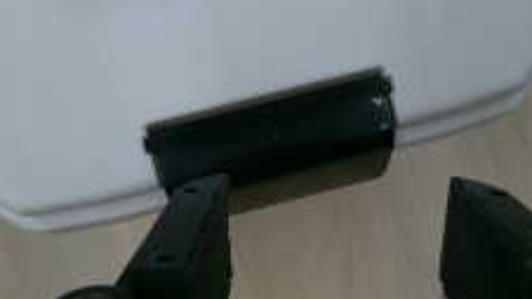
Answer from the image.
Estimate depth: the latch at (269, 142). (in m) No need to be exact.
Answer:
Around 0.14 metres.
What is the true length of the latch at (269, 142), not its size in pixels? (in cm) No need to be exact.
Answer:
7 centimetres or so.
